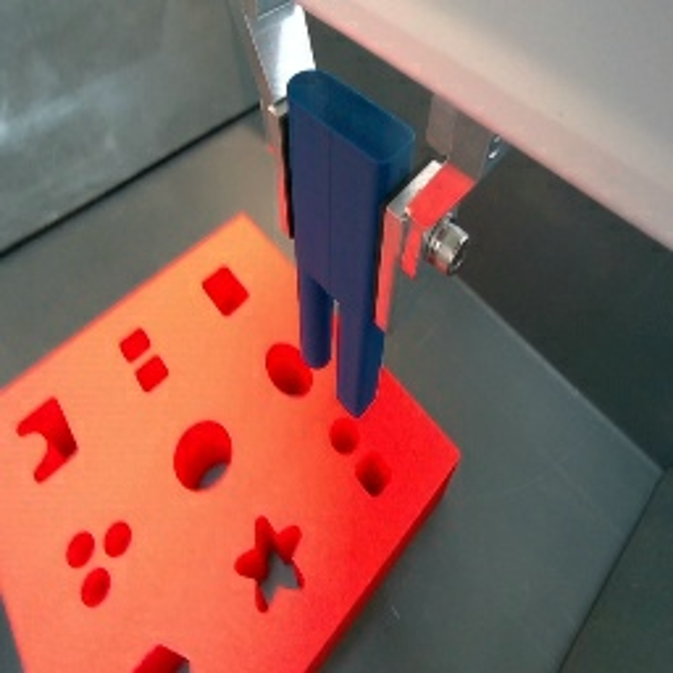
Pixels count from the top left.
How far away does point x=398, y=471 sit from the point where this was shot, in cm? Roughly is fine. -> 25
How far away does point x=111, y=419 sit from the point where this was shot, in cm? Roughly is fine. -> 26
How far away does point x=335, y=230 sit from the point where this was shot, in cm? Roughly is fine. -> 13
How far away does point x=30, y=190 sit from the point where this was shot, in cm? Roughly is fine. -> 40
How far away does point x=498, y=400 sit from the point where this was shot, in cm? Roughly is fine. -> 32
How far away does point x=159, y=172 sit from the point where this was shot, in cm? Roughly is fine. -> 46
